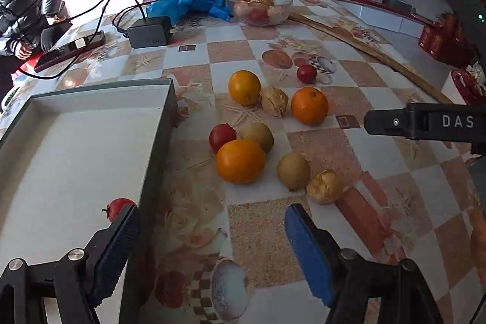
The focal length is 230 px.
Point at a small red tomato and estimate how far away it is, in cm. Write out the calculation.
Location: (222, 133)
Edges: (209, 144), (232, 128)
Size in pixels = √((232 - 209)² + (144 - 128)²) = 28 px
Actual size ≈ 2.3 cm
Depth = focal length · actual size / size in pixels = 230 · 2.3 / 28 = 18.9 cm
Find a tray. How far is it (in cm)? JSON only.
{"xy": [78, 149], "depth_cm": 21.4}
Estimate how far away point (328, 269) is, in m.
0.062
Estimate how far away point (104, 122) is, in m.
0.234
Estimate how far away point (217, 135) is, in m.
0.191
